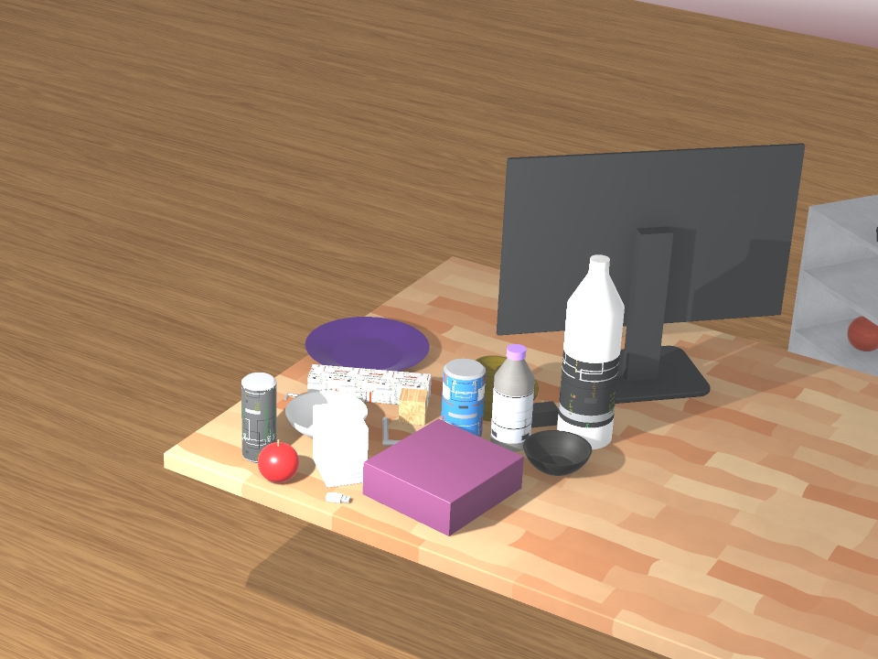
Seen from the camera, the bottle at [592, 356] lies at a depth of nine feet.
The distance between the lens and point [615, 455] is nine feet.
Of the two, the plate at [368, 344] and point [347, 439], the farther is the plate at [368, 344].
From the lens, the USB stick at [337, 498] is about eight feet away.
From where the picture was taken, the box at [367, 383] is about nine feet away.
